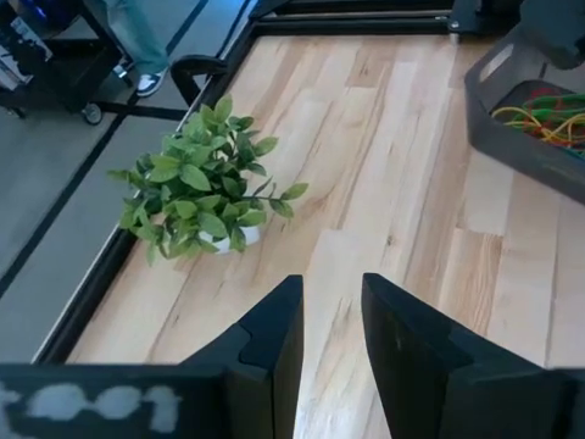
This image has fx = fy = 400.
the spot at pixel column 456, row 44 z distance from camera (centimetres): 52.1
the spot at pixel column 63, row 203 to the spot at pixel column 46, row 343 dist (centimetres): 170.2
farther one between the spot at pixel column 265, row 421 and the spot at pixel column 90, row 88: spot at pixel column 90, row 88
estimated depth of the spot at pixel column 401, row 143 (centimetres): 46.2
